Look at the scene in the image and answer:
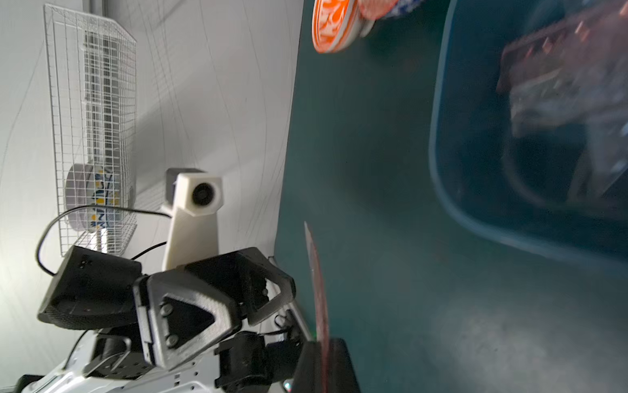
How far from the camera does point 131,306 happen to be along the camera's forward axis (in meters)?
0.237

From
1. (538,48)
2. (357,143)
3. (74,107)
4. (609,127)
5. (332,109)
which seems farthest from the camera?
(74,107)

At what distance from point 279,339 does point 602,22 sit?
0.577m

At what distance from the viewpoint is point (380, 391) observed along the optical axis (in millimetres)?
299

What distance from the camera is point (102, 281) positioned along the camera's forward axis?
0.736 ft

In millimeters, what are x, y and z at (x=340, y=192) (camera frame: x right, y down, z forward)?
(40, -5, 411)

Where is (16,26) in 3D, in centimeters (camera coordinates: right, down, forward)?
(-56.3, -29.8, 51.6)

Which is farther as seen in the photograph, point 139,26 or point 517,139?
point 139,26

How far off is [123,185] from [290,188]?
36.1cm

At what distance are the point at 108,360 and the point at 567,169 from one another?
41.2cm

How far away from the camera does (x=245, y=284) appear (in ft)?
0.764

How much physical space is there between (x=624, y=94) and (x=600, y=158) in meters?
0.032

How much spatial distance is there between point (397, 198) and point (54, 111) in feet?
2.222

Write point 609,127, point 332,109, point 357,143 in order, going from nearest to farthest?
point 609,127 < point 357,143 < point 332,109

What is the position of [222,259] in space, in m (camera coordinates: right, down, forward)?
(-0.079, 0.051, 0.232)

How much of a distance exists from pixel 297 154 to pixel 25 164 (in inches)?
22.82

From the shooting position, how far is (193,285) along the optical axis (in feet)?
0.570

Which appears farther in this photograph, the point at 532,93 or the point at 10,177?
the point at 10,177

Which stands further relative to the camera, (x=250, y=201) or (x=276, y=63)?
(x=250, y=201)

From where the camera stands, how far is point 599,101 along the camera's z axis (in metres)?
0.159

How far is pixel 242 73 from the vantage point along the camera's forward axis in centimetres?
62.5

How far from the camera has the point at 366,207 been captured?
349 millimetres

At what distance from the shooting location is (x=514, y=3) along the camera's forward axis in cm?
18.7
